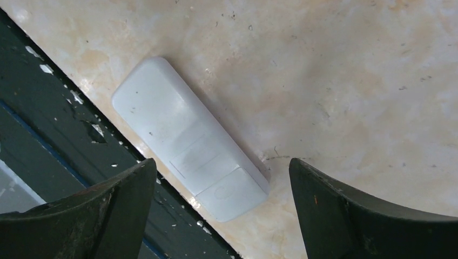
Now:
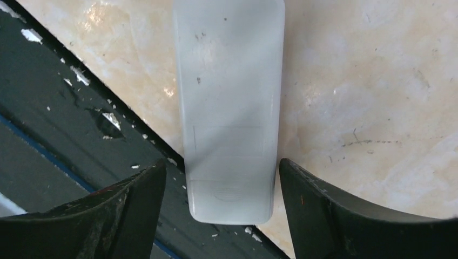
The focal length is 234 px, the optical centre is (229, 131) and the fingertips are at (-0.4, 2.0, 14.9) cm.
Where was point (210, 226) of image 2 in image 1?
[170, 217]
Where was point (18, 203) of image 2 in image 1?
[32, 187]
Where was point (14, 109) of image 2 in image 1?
[33, 118]
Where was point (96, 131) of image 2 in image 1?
[87, 137]
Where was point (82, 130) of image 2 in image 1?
[78, 136]
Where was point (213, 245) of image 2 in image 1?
[173, 234]
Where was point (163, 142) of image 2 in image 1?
[134, 148]
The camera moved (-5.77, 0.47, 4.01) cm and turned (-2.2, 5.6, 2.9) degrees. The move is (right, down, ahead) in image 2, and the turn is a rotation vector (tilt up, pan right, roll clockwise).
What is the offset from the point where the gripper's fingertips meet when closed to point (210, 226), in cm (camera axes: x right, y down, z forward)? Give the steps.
Match in image 1: (170, 217)
Lens distortion: small
Corrected for the turn = (170, 217) rotated by (2.2, -5.6, -2.9) degrees = (150, 213)
Shift in x = 150 - 210 = -60 px
Pixels from centre = 150 - 229 = -79 px
Depth = (focal length * move right - pixels from centre * move ahead) / shift = (234 * (-5.77) - (-79) * 4.01) / (-60) = (-1350.18 - (-316.79)) / (-60) = -1033.39 / (-60) = 17.2 cm
Right of the camera = (x - centre x) * depth / focal length = (210 - 229) * 17.2 / 234 = -1.4 cm
Down from the camera = (y - centre y) * depth / focal length = (226 - 131) * 17.2 / 234 = 7.0 cm
From the fingertips = (right, down, depth) - fingertips = (-1.4, 7.0, 17.2) - (-0.4, 2.0, 14.9) = (-1.0, 5.0, 2.3) cm
Is that point where the fingertips would close? no
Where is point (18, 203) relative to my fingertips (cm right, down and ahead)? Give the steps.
Match in image 1: (32, 187)
Lens distortion: small
Corrected for the turn = (32, 187) rotated by (2.2, -5.6, -2.9) degrees = (-5, 194)
Shift in x = -5 - 18 = -23 px
Pixels from centre = -5 - 229 = -234 px
Depth = (focal length * move right - pixels from centre * move ahead) / shift = (234 * (-5.77) - (-234) * 4.01) / (-23) = (-1350.18 - (-938.34)) / (-23) = -411.84 / (-23) = 17.9 cm
Right of the camera ~ -16.4 cm
Down from the camera ~ 5.6 cm
From the fingertips = (right, down, depth) - fingertips = (-16.4, 5.6, 17.9) - (-0.4, 2.0, 14.9) = (-16.0, 3.6, 3.0) cm
Is that point where the fingertips would close? no
